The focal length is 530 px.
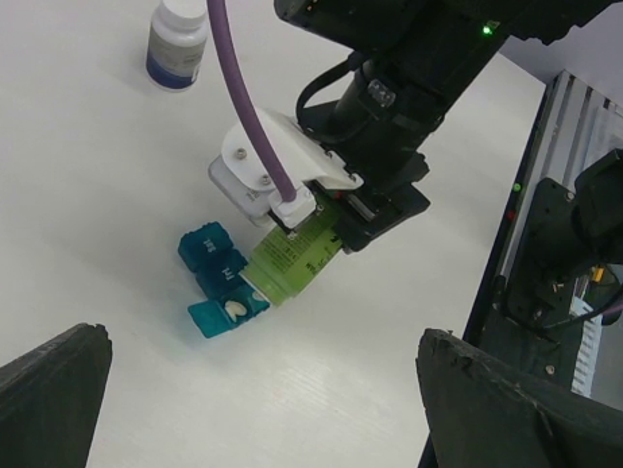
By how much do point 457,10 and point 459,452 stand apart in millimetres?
214

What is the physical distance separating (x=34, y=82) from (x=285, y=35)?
272 mm

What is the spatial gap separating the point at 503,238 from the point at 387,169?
314 millimetres

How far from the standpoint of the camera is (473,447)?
0.108 meters

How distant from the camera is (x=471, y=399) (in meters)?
0.109

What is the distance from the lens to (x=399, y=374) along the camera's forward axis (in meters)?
0.467

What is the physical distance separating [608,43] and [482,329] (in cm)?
45.0

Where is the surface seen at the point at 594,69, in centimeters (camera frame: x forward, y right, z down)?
(75.7, 38.1, -22.1)

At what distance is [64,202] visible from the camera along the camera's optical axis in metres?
0.425

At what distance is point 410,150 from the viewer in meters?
0.325

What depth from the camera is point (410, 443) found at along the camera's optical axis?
0.442 meters

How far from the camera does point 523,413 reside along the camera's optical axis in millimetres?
88

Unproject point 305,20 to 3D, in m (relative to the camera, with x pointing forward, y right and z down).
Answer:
(0.251, -0.003, -0.098)

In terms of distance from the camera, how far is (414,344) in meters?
0.486

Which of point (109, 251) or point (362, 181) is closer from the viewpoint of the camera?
point (362, 181)

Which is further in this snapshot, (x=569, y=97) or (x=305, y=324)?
(x=569, y=97)

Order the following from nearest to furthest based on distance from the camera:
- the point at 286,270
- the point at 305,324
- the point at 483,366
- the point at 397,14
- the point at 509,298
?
the point at 483,366 < the point at 397,14 < the point at 286,270 < the point at 305,324 < the point at 509,298

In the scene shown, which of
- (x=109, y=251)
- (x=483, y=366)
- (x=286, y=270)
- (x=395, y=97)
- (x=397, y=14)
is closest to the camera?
(x=483, y=366)

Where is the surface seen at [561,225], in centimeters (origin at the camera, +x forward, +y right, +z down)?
(55.1, 25.1, -0.7)

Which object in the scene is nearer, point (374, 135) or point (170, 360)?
point (374, 135)

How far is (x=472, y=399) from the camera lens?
109 millimetres

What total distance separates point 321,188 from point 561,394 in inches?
8.54

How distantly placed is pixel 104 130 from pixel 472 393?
440 millimetres
